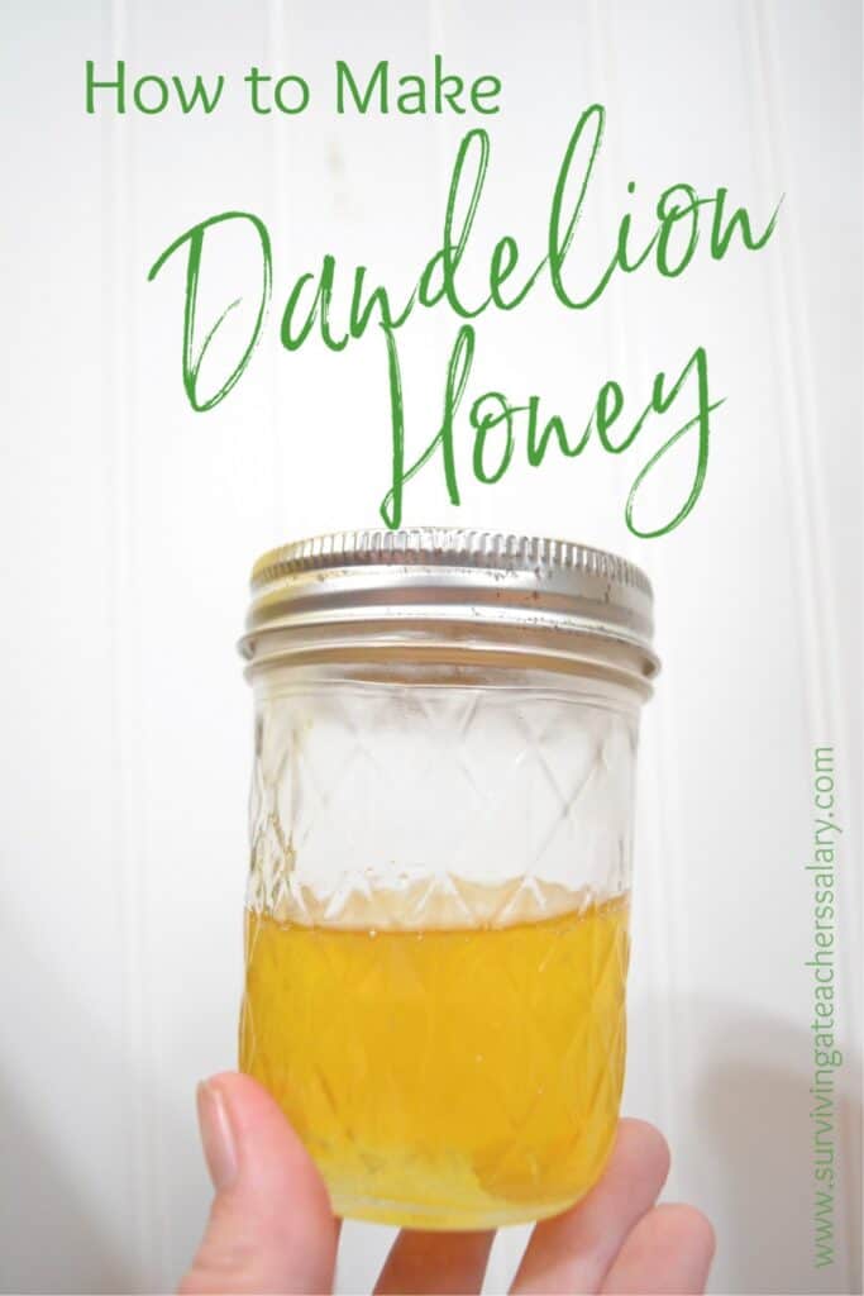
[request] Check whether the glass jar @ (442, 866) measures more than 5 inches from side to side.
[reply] no
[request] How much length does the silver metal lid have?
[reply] 2.8 inches
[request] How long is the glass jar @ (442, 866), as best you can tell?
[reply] 4.9 inches
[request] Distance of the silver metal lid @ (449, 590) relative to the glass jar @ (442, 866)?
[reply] 2.0 inches
